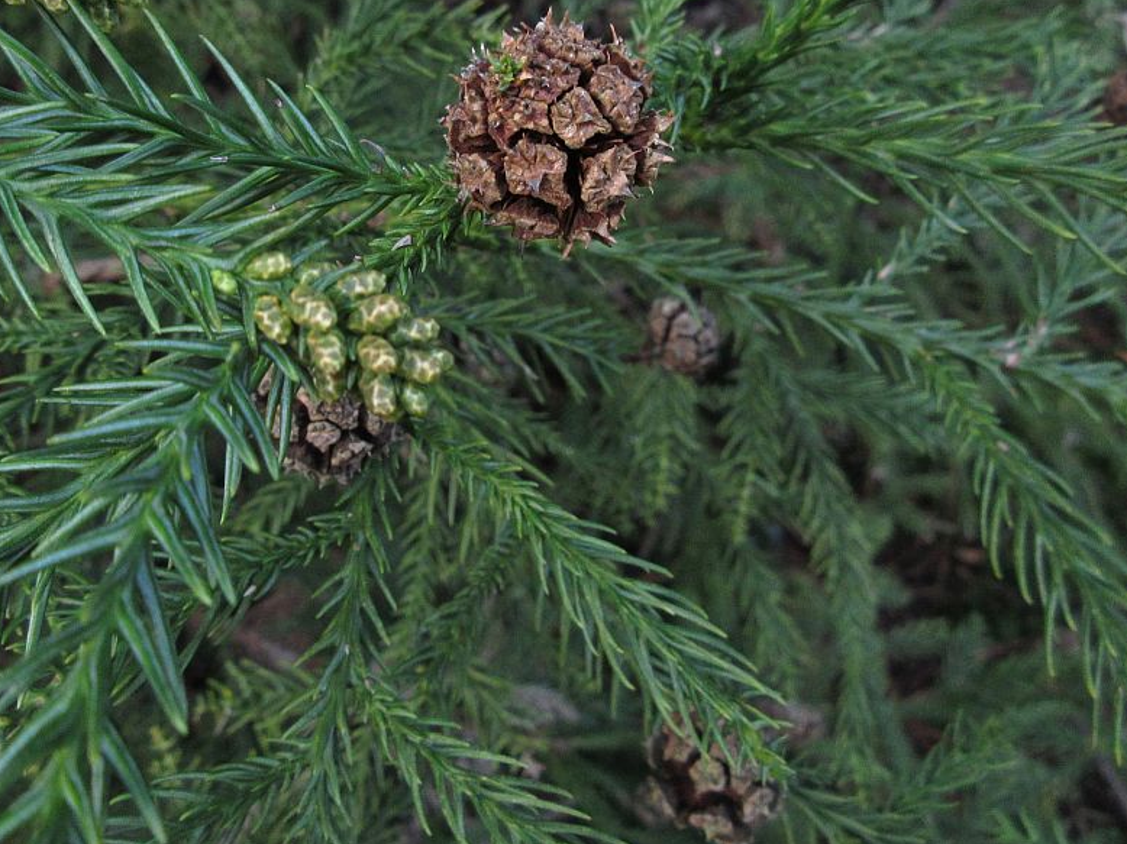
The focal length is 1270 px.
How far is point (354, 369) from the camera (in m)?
0.11
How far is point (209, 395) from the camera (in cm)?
10.2
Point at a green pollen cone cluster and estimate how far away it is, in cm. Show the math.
Pixel: (349, 333)
Edge pixels: (245, 265), (428, 385)
Apparent span = sqrt((428 - 245)^2 + (385 - 265)^2) = 219 px
Actual span ≈ 1.8 cm
Distance = focal length * actual span / apparent span = 1270 * 1.8 / 219 = 10.4 cm
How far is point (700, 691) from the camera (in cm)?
12.6
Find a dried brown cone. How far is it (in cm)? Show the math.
Pixel: (555, 133)
Edge pixels: (538, 22), (568, 249)
Apparent span = sqrt((568 - 538)^2 + (249 - 22)^2) = 229 px
Actual span ≈ 2.1 cm
Distance = focal length * actual span / apparent span = 1270 * 2.1 / 229 = 11.6 cm
